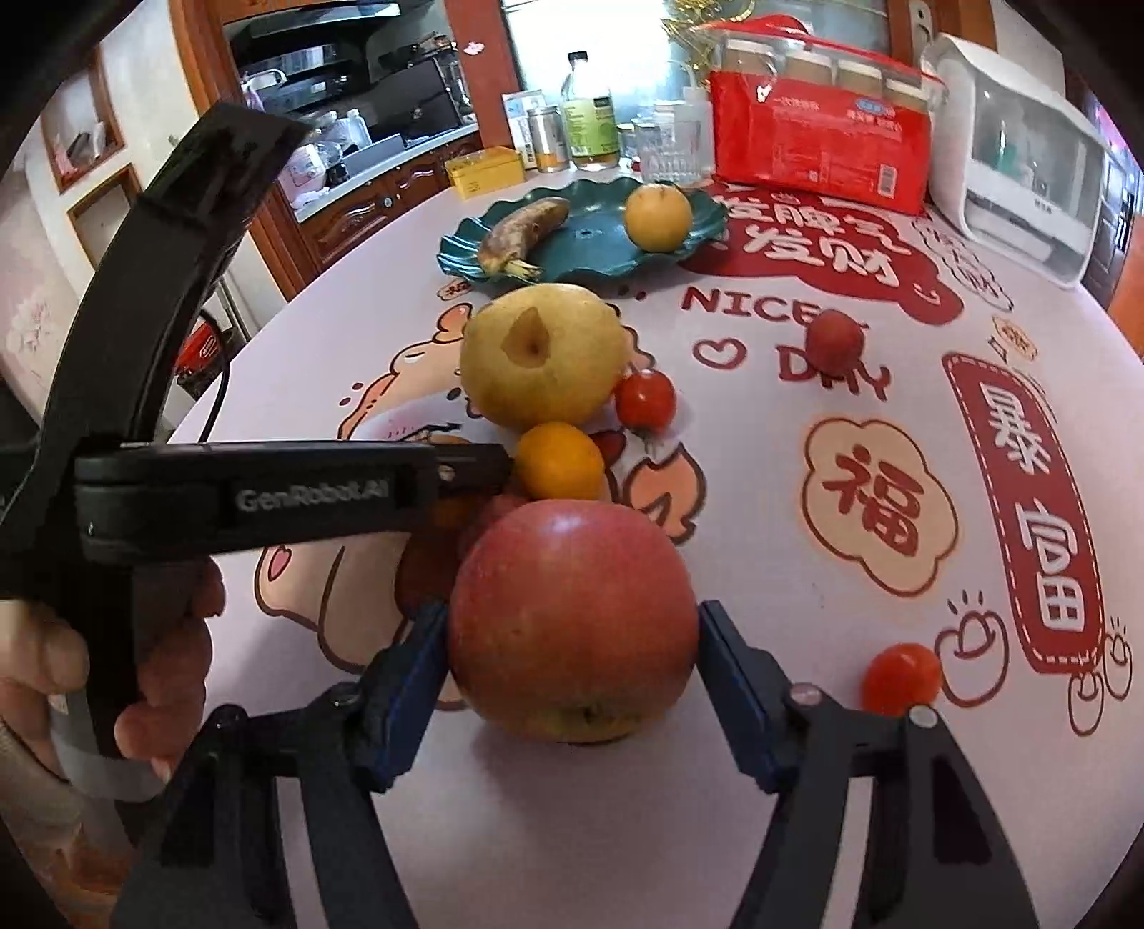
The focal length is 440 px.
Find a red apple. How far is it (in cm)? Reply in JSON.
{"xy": [573, 617], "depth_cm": 8.7}
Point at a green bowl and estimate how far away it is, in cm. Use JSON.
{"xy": [593, 243], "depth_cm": 31.1}
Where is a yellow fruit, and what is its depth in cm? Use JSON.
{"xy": [545, 349], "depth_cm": 16.5}
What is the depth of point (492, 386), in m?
0.168
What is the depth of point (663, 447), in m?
0.187
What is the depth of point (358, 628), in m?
0.158
